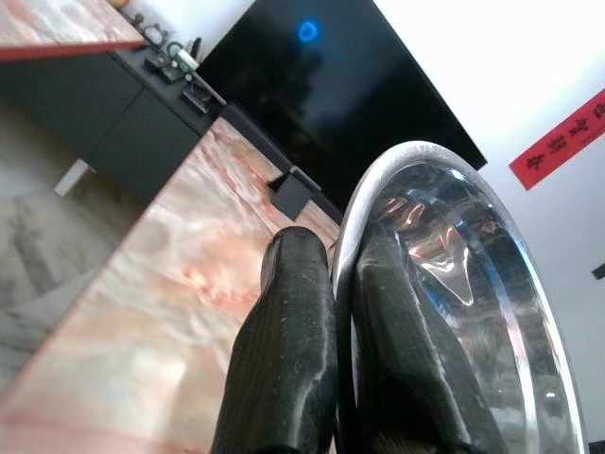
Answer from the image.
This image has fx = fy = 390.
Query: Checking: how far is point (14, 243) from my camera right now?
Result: about 110.8 cm
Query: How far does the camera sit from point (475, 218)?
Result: about 17.4 cm
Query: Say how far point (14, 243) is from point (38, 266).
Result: about 9.2 cm
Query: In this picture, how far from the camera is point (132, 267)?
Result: about 31.6 cm
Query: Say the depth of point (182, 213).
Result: about 43.8 cm
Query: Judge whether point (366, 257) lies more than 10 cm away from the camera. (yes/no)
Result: no
